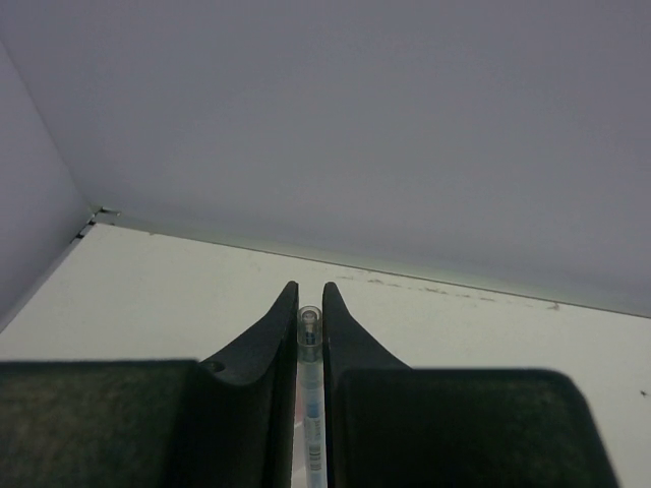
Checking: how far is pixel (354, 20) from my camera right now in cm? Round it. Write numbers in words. thirty-five centimetres
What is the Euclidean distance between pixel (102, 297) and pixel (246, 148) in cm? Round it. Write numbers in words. twenty-six centimetres
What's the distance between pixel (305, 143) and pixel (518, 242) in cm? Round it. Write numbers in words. twenty-nine centimetres
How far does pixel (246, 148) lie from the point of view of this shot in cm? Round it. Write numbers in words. forty-seven centimetres
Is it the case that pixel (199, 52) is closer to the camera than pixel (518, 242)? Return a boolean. true
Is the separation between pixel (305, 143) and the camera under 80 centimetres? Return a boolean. true
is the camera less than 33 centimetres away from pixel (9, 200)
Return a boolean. false
